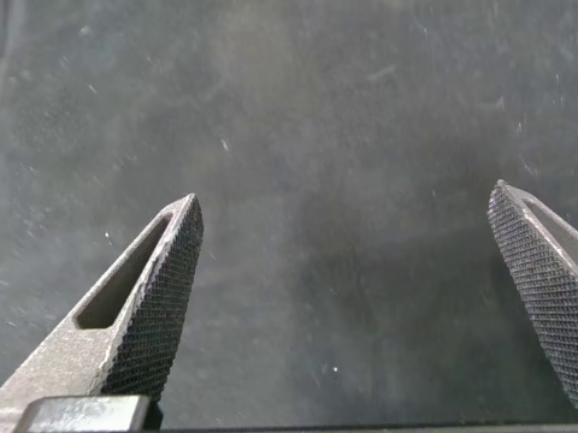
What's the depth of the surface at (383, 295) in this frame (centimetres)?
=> Approximately 19.4 cm.
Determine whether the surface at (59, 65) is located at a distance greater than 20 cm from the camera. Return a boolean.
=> true
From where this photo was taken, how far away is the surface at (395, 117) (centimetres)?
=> Looks like 23.5 cm.
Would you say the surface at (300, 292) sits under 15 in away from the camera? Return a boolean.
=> true
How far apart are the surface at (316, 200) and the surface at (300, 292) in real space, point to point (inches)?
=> Just about 2.1 in.
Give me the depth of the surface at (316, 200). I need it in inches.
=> I'd say 8.8 in.
